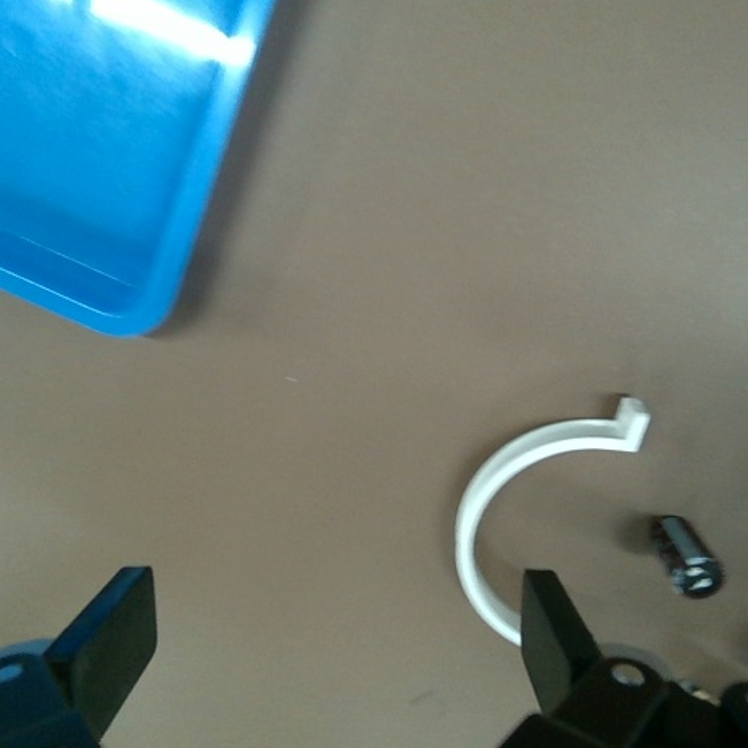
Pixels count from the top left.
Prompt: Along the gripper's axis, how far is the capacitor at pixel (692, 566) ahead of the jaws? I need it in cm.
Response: ~17.9 cm

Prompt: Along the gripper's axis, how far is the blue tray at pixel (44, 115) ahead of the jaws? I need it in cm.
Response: ~21.3 cm

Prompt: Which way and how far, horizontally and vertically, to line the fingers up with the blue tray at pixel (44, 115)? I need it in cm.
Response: left: 18.3 cm, up: 19.1 cm

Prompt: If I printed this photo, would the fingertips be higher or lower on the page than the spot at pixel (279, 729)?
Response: higher

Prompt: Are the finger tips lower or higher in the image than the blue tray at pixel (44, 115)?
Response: lower

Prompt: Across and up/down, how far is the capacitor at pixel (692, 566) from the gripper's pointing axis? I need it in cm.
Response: right: 18.6 cm, down: 6.5 cm

